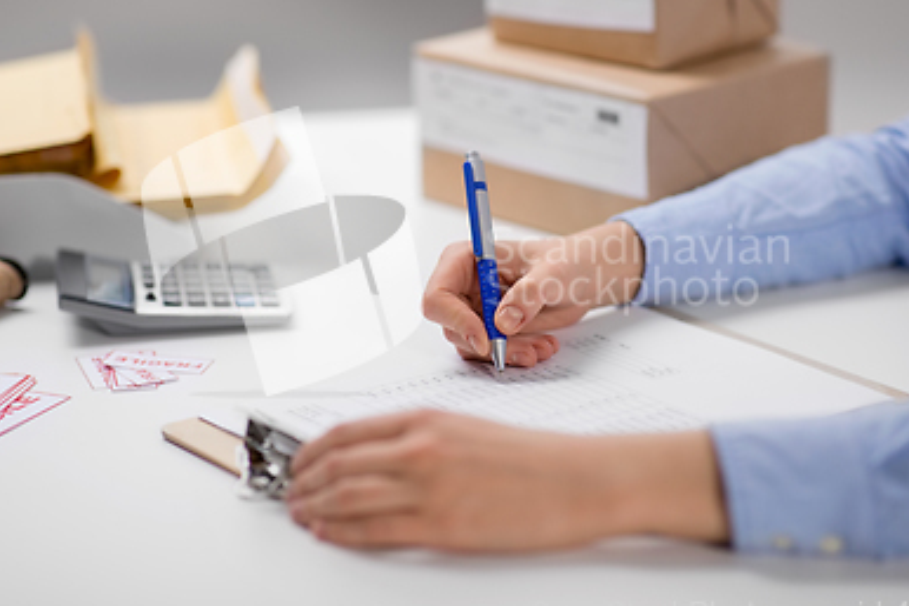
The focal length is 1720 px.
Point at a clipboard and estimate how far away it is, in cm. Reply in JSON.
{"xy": [276, 449], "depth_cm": 83.6}
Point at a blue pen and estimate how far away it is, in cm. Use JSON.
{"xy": [483, 251], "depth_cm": 95.6}
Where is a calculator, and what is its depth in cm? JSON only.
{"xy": [168, 293], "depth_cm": 102.5}
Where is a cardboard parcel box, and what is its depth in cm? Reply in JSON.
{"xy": [606, 123], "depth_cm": 113.7}
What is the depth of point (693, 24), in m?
1.168
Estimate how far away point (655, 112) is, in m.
1.111
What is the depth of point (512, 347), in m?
0.934
